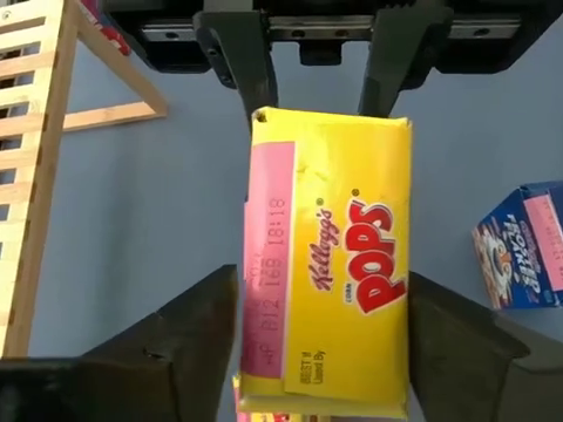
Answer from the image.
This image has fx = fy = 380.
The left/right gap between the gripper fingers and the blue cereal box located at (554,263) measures 5.7 inches to the right.
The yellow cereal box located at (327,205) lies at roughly 3.5 inches from the camera.
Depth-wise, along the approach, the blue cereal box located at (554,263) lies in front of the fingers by 3.7 inches.
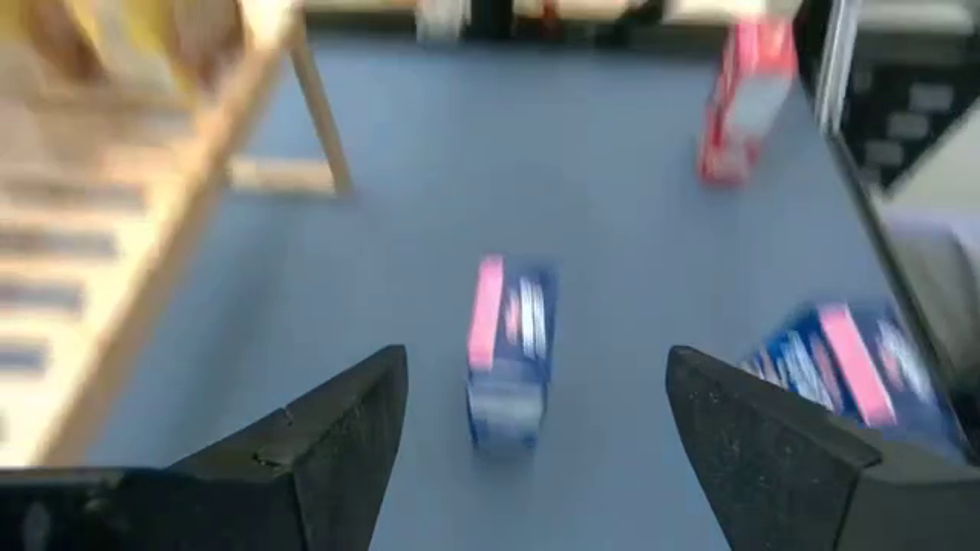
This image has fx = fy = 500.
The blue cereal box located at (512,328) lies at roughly 9.5 inches from the camera.
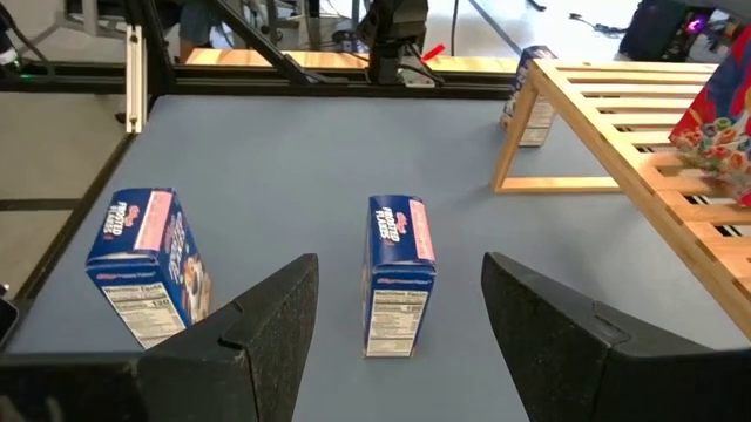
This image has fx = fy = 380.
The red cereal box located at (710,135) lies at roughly 9.3 inches from the camera.
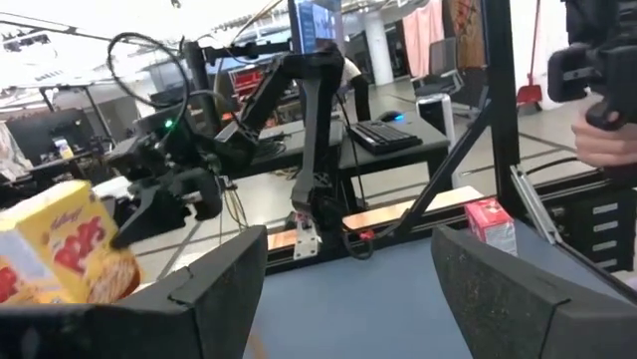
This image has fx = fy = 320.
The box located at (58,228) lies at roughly 10.8 inches from the camera.
